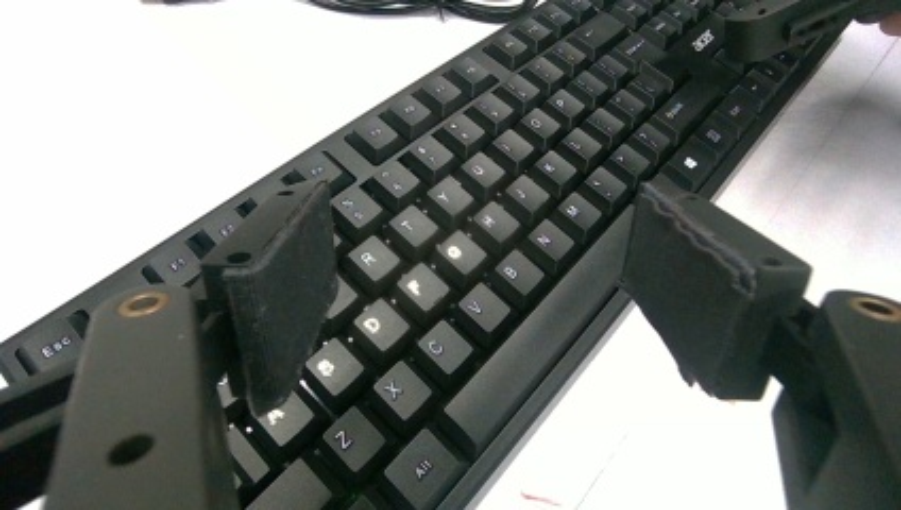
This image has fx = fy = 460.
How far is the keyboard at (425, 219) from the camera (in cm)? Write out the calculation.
Actual size ≈ 12.9 cm
Opposite edges: (360, 117), (543, 404)
Size in pixels = √((543 − 360)² + (404 − 117)²) = 340 px
Distance = focal length × actual size / size in pixels = 460 × 12.9 / 340 = 17.5 cm
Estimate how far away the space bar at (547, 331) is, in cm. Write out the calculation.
Actual size ≈ 1.6 cm
Opposite edges: (530, 316), (566, 349)
Size in pixels = √((566 − 530)² + (349 − 316)²) = 49 px
Distance = focal length × actual size / size in pixels = 460 × 1.6 / 49 = 15.0 cm
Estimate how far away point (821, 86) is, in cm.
26.7
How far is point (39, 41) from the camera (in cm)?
21.6
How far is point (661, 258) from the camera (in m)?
0.097
